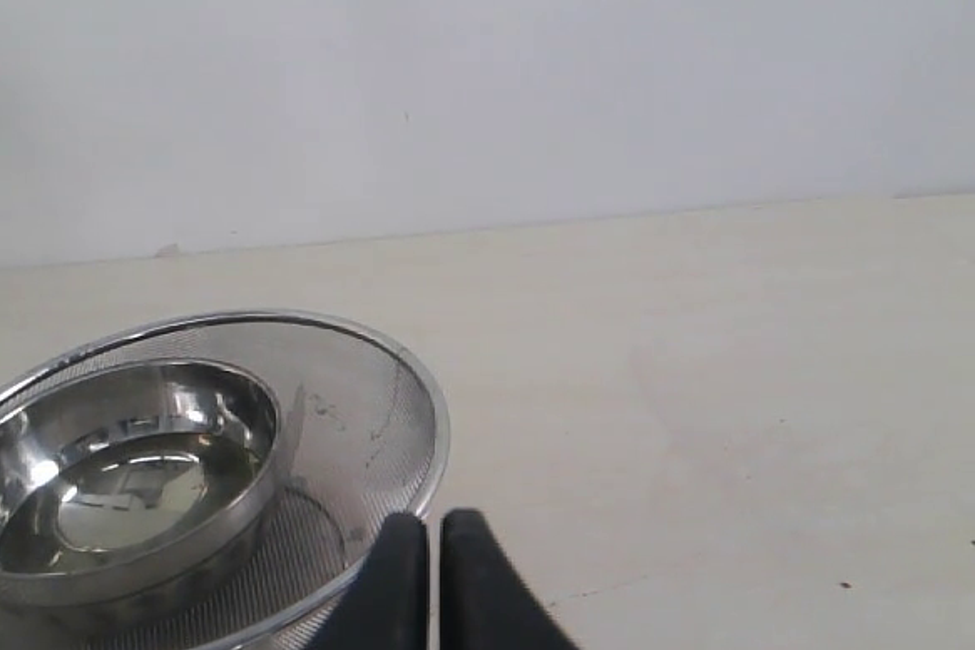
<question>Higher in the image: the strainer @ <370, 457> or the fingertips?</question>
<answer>the strainer @ <370, 457></answer>
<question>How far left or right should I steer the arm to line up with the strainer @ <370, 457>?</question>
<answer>1.2 inches to the left</answer>
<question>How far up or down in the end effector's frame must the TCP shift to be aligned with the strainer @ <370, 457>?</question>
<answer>4.7 inches down</answer>
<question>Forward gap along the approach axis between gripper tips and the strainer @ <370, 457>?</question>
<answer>approximately 10.1 inches</answer>
